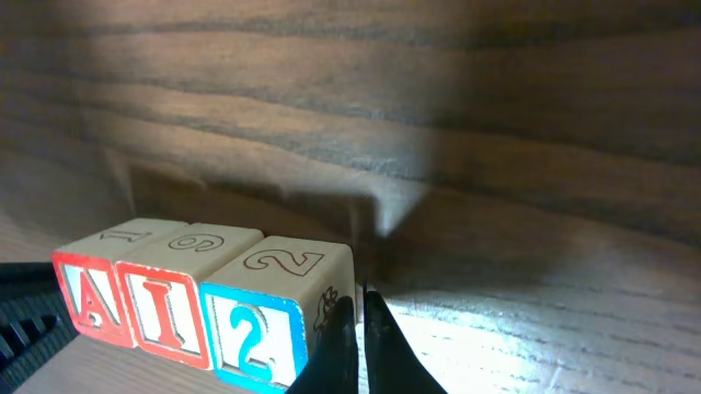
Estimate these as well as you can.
When you look at this picture and think about how far things are from the camera, which would you say is nearer, pixel [678, 246] or pixel [343, 234]?
a) pixel [678, 246]
b) pixel [343, 234]

a) pixel [678, 246]

how far away is pixel [623, 323] from pixel [696, 285]
Measure in millimetres.

16 millimetres.

Taking depth into account, what's the distance between pixel [343, 234] and pixel [372, 47]?
a) 91 millimetres
b) 50 millimetres
c) 164 millimetres
d) 28 millimetres

b) 50 millimetres

How far does pixel [261, 349] lie from the point of view of this shot?
a) 480 millimetres
b) 268 millimetres
c) 84 millimetres
d) 150 millimetres

c) 84 millimetres

How much distance separates the camera from pixel [696, 285]?
a) 73 millimetres
b) 303 millimetres
c) 149 millimetres

a) 73 millimetres

